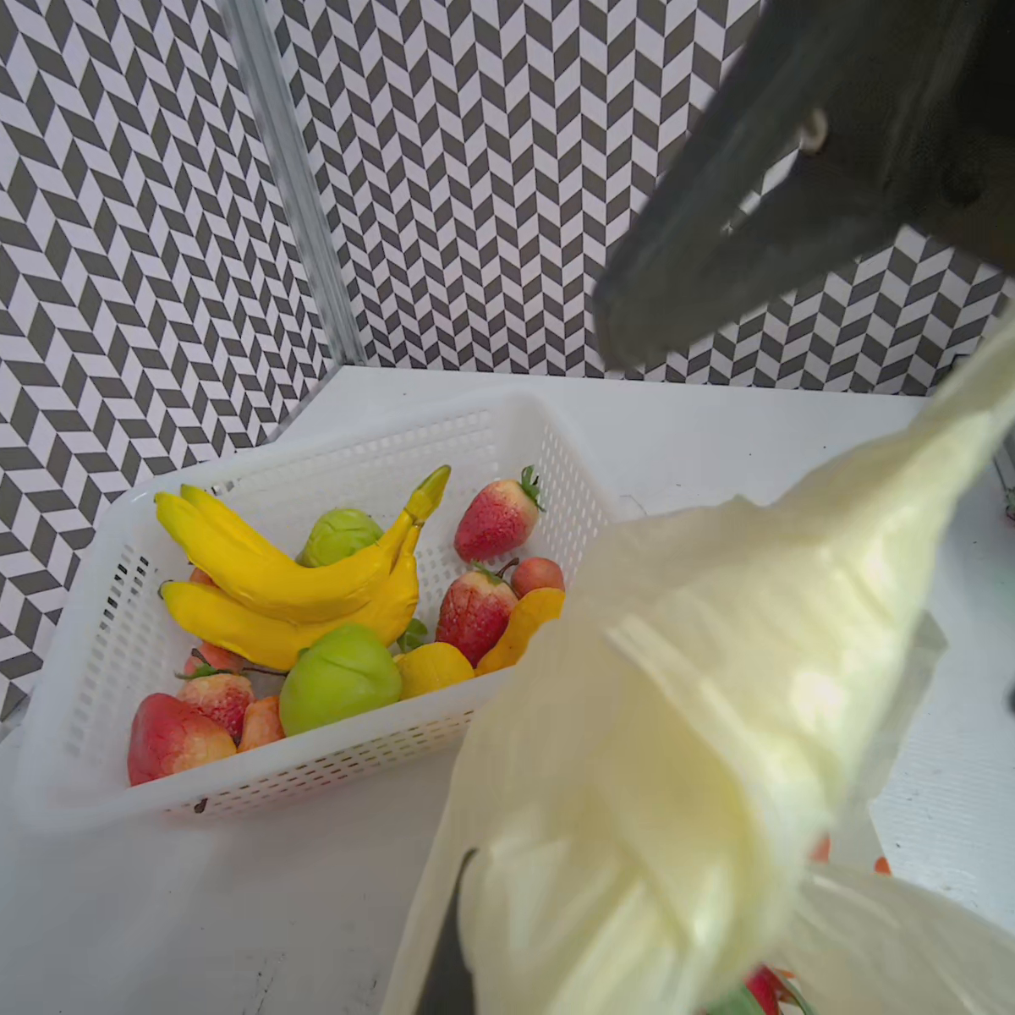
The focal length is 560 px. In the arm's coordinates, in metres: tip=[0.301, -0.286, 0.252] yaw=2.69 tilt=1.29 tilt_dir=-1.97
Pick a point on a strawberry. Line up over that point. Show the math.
Strawberry: pixel (503, 512)
Going straight down, the gripper lands: below the image
Offset right in the image ≈ -0.010 m
Offset up in the image ≈ 0.304 m
Image right, in the arm's axes = (cos(yaw), sin(yaw)) = (cos(2.69), sin(2.69)) = (-0.900, 0.436)
Image up, in the arm's axes = (-sin(yaw), cos(yaw)) = (-0.436, -0.900)
Move = offset right * image right + offset up * image up = -0.010 * (-0.900, 0.436) + 0.304 * (-0.436, -0.900) = (-0.124, -0.278) m
Target = tip + move = (0.301, -0.286) + (-0.124, -0.278) = (0.177, -0.564) m
Distance to move = sqrt((-0.124)^2 + (-0.278)^2) = 0.304 m
Lined up before moving (within 0.02 m)? 0.304 >= 0.02, so no
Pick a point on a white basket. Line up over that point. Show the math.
White basket: pixel (120, 650)
Going straight down, the gripper lands: below the image
Offset right in the image ≈ -0.258 m
Offset up in the image ≈ 0.194 m
Image right, in the arm's axes = (cos(yaw), sin(yaw)) = (cos(2.69), sin(2.69)) = (-0.900, 0.436)
Image up, in the arm's axes = (-sin(yaw), cos(yaw)) = (-0.436, -0.900)
Move = offset right * image right + offset up * image up = -0.258 * (-0.900, 0.436) + 0.194 * (-0.436, -0.900) = (0.148, -0.287) m
Target = tip + move = (0.301, -0.286) + (0.148, -0.287) = (0.449, -0.573) m
Distance to move = sqrt(0.148^2 + (-0.287)^2) = 0.323 m
Lined up before moving (within 0.02 m)? 0.323 >= 0.02, so no
